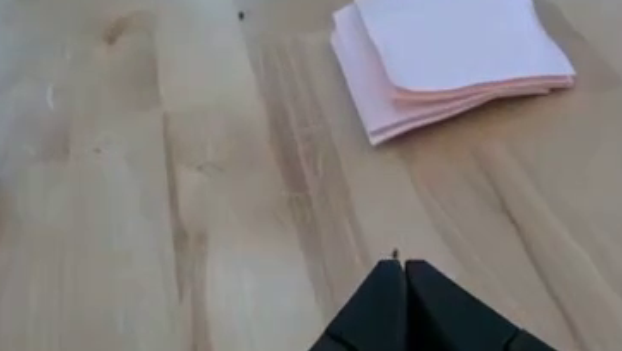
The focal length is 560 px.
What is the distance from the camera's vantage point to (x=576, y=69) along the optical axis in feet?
0.722

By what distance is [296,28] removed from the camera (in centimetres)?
28.2

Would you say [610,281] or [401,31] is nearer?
[610,281]

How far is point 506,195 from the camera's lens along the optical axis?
0.631 ft

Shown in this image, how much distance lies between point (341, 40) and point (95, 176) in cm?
12.4

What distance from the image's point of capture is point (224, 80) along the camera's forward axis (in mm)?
270

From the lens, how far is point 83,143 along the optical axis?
26.7 centimetres

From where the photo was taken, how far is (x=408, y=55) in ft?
0.713

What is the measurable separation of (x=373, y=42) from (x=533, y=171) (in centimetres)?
8.2

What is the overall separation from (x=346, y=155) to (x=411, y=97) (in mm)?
35

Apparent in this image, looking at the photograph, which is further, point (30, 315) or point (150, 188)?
point (150, 188)

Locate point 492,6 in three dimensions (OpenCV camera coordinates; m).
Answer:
(0.078, -0.072, 0.233)

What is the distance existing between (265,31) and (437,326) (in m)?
0.232

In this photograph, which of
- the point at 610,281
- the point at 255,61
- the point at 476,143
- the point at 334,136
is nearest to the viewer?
the point at 610,281

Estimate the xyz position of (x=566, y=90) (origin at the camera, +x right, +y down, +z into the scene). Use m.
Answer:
(0.101, -0.034, 0.214)

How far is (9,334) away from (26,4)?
0.241 m

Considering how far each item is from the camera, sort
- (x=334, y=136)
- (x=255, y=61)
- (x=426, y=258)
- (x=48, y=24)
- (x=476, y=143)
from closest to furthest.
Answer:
(x=426, y=258) < (x=476, y=143) < (x=334, y=136) < (x=255, y=61) < (x=48, y=24)

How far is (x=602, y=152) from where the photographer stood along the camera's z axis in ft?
0.632

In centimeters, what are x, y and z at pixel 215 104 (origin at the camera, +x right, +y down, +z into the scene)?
(-4.4, -3.3, 26.1)

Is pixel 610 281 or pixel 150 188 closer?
pixel 610 281

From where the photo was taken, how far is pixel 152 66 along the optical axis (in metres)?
0.292

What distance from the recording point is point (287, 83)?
25.7cm

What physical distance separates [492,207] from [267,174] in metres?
0.089
